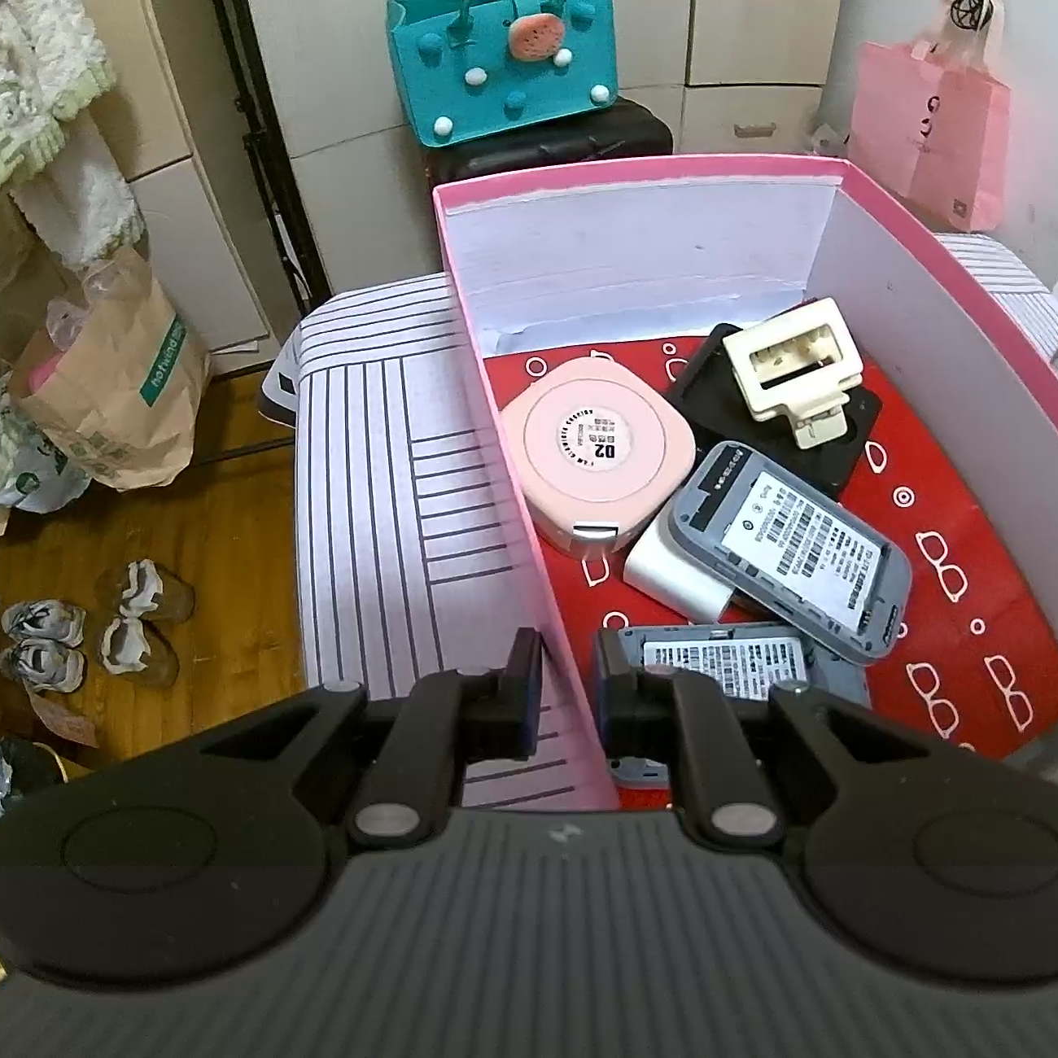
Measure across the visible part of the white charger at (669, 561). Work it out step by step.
Physical span ≈ 4.1 cm
Edges: (636, 541), (730, 598)
Apparent span = sqrt((730 - 636)^2 + (598 - 541)^2) = 110 px
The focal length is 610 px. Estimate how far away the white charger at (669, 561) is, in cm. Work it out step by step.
Distance from the camera = focal length * physical span / apparent span = 610 * 4.1 / 110 = 22.7 cm
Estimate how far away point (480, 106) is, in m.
0.693
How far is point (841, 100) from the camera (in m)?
0.965
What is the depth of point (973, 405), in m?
0.220
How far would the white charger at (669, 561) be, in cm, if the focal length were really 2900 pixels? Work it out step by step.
Distance from the camera = focal length * physical span / apparent span = 2900 * 4.1 / 110 = 108.1 cm
